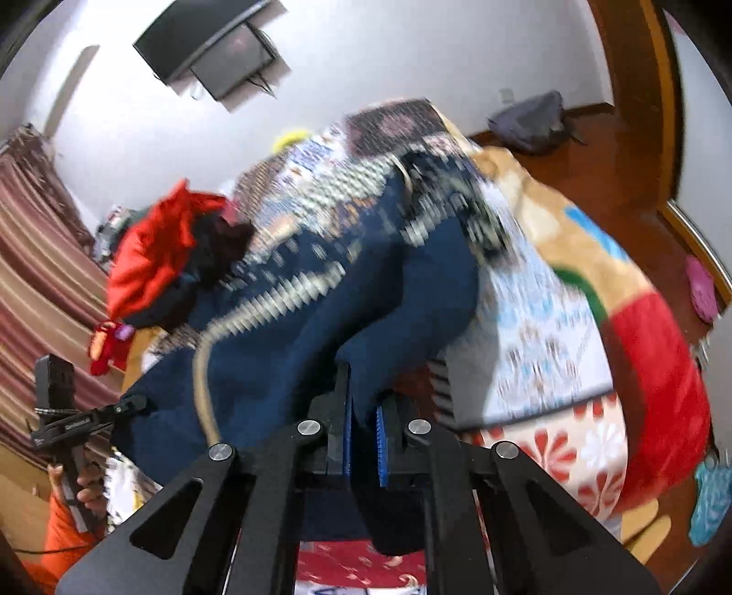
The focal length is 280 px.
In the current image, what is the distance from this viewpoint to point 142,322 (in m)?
0.442

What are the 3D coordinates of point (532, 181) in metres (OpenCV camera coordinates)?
(0.231, -0.160, 0.296)

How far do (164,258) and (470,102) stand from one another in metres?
1.581

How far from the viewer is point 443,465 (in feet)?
0.195

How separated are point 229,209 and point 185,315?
0.368m

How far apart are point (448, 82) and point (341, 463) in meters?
1.631

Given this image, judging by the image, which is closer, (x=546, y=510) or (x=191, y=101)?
(x=546, y=510)

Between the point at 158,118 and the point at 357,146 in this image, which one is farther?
the point at 158,118

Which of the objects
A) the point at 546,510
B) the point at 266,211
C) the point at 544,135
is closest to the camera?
the point at 546,510

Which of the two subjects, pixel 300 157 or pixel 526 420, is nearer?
pixel 526 420

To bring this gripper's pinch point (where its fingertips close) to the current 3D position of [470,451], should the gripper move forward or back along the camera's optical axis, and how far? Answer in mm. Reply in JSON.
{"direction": "back", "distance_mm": 62}

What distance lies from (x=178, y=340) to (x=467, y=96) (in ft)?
5.417

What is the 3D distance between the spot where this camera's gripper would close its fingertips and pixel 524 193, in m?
0.296

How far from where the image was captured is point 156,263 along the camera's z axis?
0.372m

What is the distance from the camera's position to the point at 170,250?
14.90 inches

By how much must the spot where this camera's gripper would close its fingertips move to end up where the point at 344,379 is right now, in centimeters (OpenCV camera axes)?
(-0.6, -0.9, -3.0)

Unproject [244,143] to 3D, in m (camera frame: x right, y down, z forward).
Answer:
(-0.636, -0.894, 1.314)

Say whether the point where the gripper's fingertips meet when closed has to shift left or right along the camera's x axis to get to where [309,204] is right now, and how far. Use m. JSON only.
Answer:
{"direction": "left", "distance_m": 0.091}

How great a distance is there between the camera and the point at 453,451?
0.064m

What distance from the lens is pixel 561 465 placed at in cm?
10.1

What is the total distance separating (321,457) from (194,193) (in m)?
0.554

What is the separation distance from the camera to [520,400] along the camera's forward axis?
12.9 cm

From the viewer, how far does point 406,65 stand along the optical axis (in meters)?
1.023

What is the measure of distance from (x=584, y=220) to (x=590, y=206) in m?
0.925

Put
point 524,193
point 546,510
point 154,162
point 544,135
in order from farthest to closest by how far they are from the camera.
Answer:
point 154,162
point 544,135
point 524,193
point 546,510

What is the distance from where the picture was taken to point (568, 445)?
10.5 cm

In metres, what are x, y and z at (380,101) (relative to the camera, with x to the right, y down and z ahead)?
(0.121, -1.038, 1.186)
